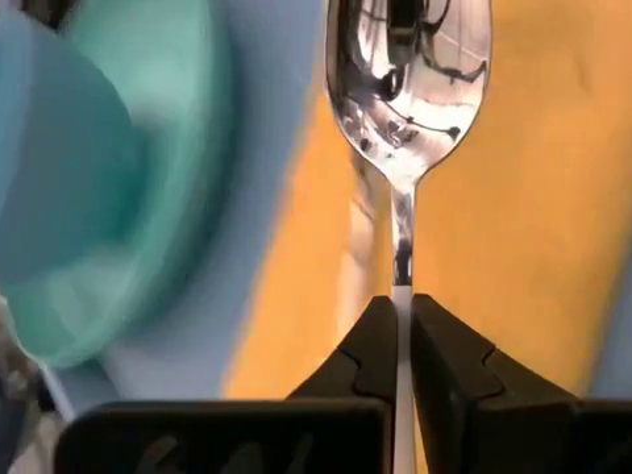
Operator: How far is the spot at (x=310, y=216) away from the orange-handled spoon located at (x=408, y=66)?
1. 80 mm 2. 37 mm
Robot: 1. 80 mm
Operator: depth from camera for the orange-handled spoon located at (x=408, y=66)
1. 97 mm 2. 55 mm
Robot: 1. 97 mm
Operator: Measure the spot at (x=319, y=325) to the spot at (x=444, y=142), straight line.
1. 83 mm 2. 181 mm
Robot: 1. 83 mm
